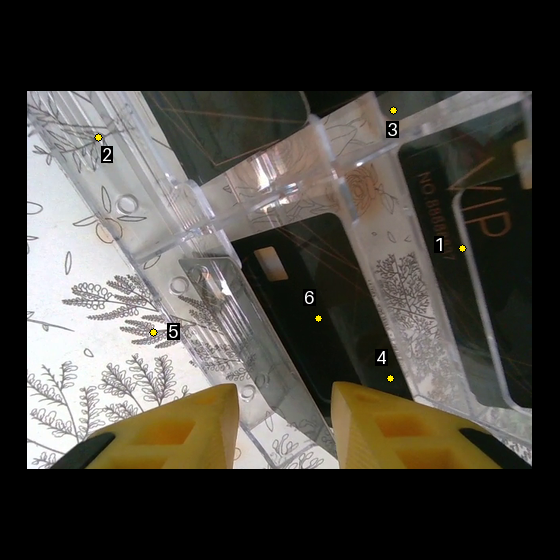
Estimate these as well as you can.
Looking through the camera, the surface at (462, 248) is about 7.7 centimetres away.
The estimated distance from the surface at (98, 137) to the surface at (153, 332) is 7.6 centimetres.
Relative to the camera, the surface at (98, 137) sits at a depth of 10.9 centimetres.
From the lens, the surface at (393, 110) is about 7.1 centimetres away.
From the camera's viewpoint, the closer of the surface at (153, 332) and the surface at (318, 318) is the surface at (318, 318).
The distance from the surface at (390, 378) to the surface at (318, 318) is 2.6 centimetres.
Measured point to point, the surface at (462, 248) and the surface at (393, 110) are 3.8 centimetres apart.
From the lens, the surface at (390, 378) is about 8.7 centimetres away.
